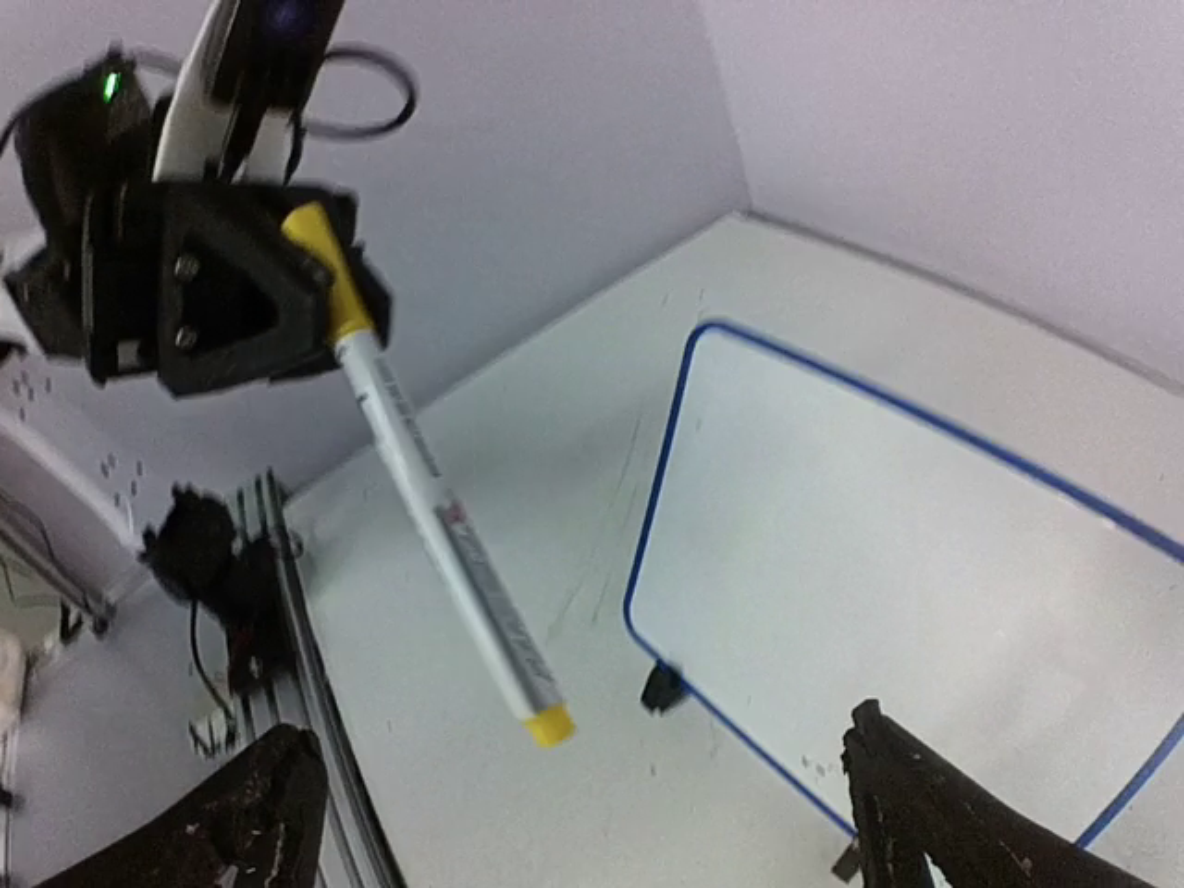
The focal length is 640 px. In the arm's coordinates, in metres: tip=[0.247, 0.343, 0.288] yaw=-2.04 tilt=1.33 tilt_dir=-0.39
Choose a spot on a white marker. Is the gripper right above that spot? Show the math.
White marker: at (444, 537)
Going straight down, the gripper lands: below the picture
Error right in the picture ≈ -0.027 m
Error up in the picture ≈ 0.047 m
Picture right, in the arm's axes = (cos(yaw), sin(yaw)) = (cos(-2.04), sin(-2.04)) = (-0.452, -0.892)
Picture up, in the arm's axes = (-sin(yaw), cos(yaw)) = (0.892, -0.452)
Move = error right × picture right + error up × picture up = -0.027 × (-0.452, -0.892) + 0.047 × (0.892, -0.452) = (0.054, 0.003) m
New position = tip + move = (0.247, 0.343) + (0.054, 0.003) = (0.301, 0.346) m
Distance to move = √(0.054² + 0.003²) = 0.054 m
Lined up (within 0.02 m)? 0.054 ≥ 0.02, so no
